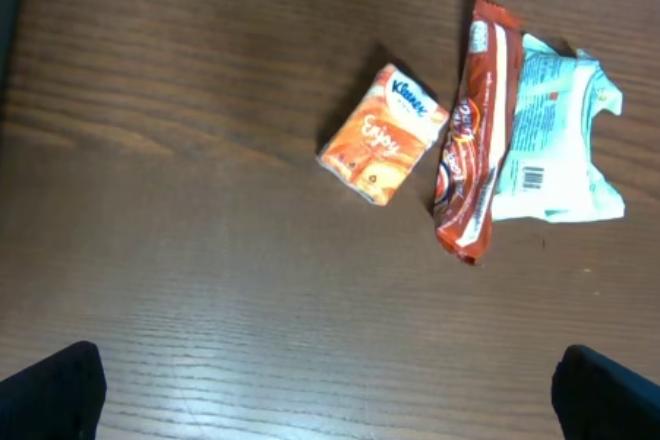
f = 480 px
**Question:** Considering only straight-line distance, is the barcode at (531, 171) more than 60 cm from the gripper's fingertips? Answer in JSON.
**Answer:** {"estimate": false}

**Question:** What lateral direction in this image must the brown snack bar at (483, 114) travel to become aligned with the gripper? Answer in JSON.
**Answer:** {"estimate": "left"}

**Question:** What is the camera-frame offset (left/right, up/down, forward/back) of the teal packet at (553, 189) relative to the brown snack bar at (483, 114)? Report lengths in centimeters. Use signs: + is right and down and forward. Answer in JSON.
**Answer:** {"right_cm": 4, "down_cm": 5, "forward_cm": 0}

